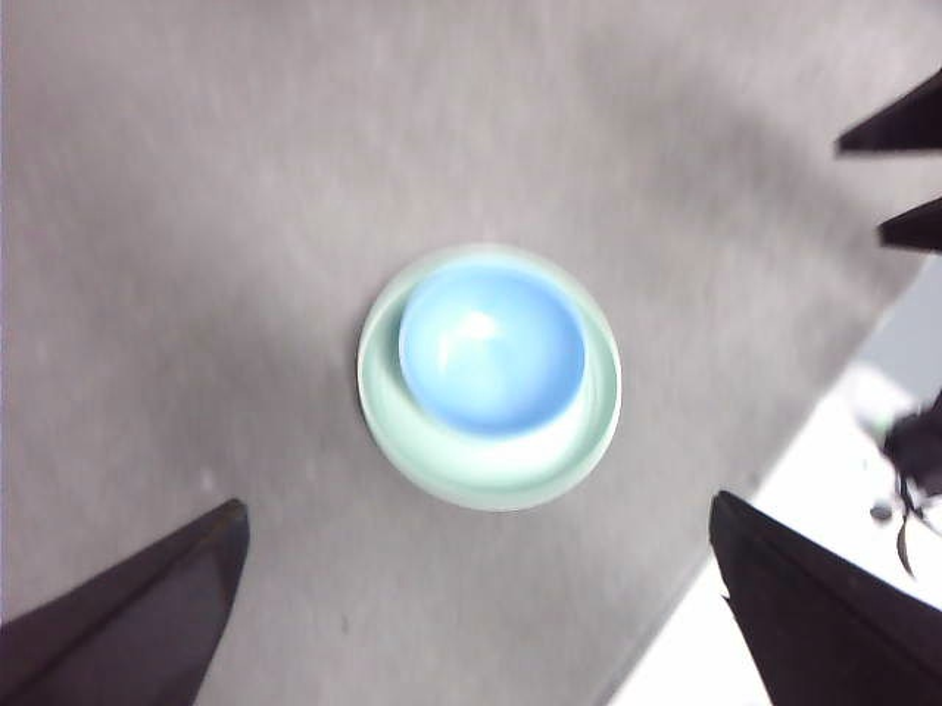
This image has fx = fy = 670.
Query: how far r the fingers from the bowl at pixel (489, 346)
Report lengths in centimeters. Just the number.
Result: 41.4
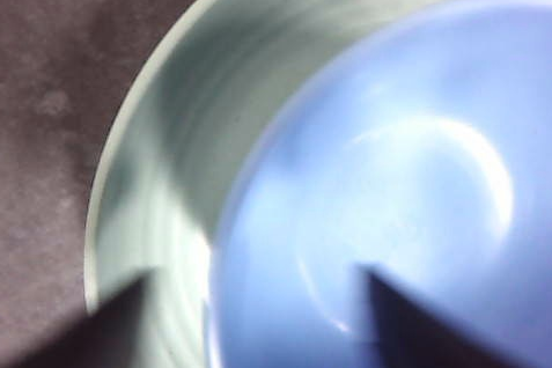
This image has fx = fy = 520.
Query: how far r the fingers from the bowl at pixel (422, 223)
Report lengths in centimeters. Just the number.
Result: 7.6
